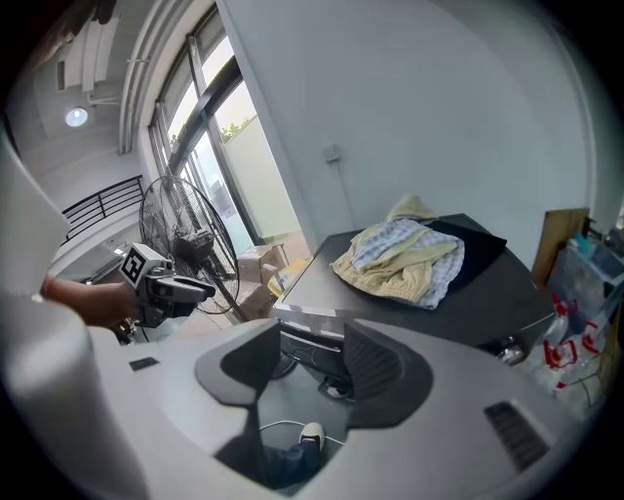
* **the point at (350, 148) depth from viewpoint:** 27 inches
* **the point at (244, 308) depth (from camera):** 44 inches
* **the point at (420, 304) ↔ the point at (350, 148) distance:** 31 inches
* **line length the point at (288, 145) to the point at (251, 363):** 41 inches
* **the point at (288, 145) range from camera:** 32 inches
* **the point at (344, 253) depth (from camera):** 19 inches
